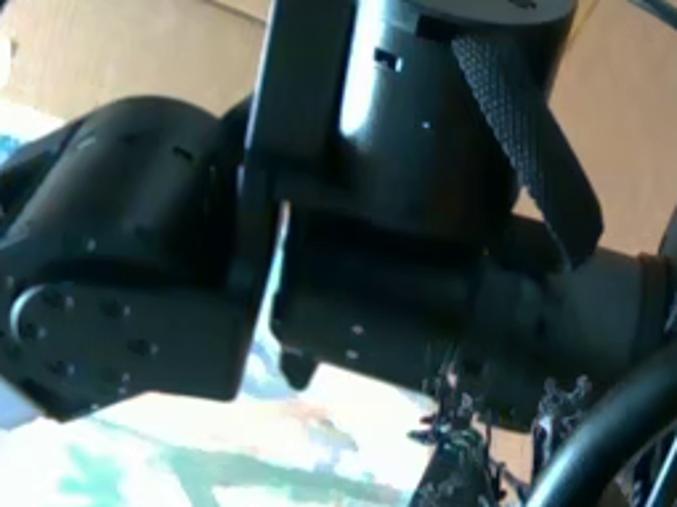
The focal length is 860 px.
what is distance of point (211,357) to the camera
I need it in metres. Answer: 0.228
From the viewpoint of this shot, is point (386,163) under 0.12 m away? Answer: Nope
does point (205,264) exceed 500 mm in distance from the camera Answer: Nope
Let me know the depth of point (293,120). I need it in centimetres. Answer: 20.8
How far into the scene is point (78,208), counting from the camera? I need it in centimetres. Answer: 22.0
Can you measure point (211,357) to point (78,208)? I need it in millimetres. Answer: 48
